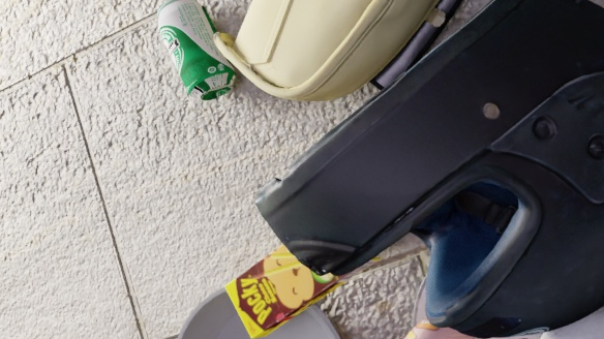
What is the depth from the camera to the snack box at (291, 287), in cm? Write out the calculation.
Opposite edges: (249, 337), (342, 277)
Actual size parallel to the image plane: about 10.4 cm
Size in the image = sqrt((342 - 249)^2 + (337 - 277)^2) = 111 px
Focal length: about 950 px
Distance = focal length * actual size / size in the image = 950 * 10.4 / 111 = 89.0 cm
